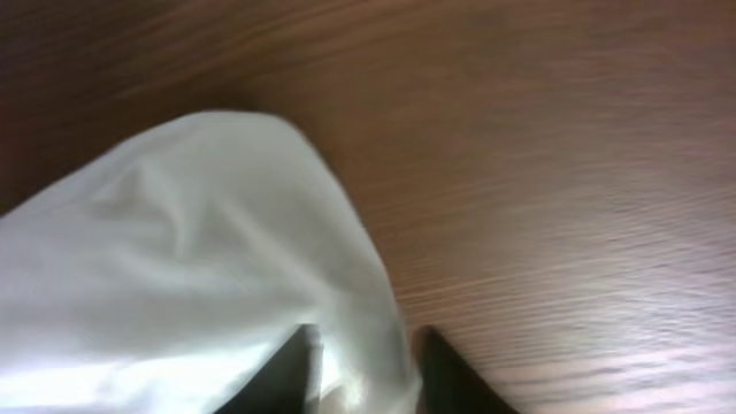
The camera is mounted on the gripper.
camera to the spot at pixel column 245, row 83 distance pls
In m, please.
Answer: In camera coordinates, the spot at pixel column 245, row 83 has a depth of 0.148 m.
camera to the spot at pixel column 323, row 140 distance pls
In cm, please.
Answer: The distance between the lens and the spot at pixel column 323, row 140 is 14.8 cm.
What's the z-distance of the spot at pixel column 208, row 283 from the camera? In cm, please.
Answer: The spot at pixel column 208, row 283 appears at a camera distance of 14.6 cm.
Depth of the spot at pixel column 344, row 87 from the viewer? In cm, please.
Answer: The depth of the spot at pixel column 344, row 87 is 14.3 cm.
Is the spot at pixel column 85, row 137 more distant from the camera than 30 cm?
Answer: No.
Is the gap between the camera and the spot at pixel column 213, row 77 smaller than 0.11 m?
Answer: No.
